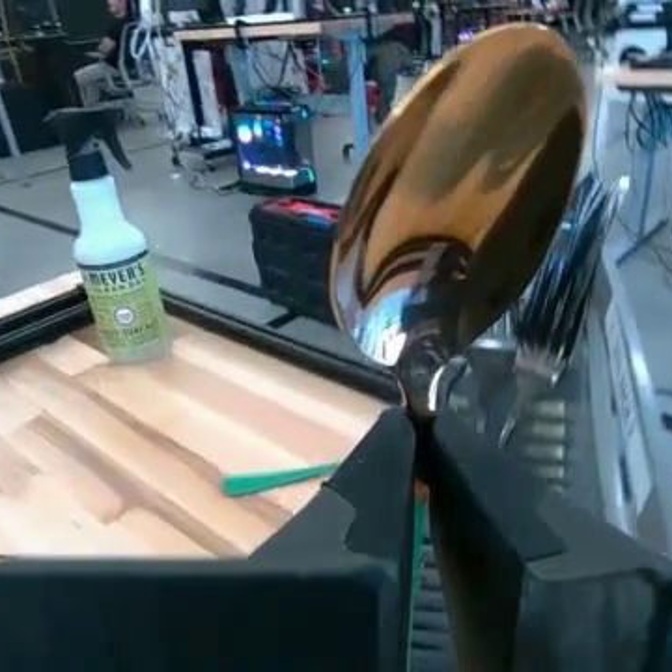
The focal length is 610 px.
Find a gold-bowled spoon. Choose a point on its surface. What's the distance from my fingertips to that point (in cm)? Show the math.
Where the fingertips would meet: at (424, 436), depth ≈ 10.9 cm
Gold-bowled spoon: at (471, 187), depth ≈ 10.2 cm
Forward = object depth − fingertip depth = 10.2 − 10.9 = -0.7 cm
Right of the fingertips ≈ 0.7 cm
Down from the fingertips ≈ -4.3 cm
Total distance = √(forward² + right² + down²) = √((-0.7)² + 0.7² + (-4.3)²) = 4.4 cm
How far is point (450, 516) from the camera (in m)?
0.084
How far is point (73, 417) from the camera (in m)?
0.554
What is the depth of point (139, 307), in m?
0.606
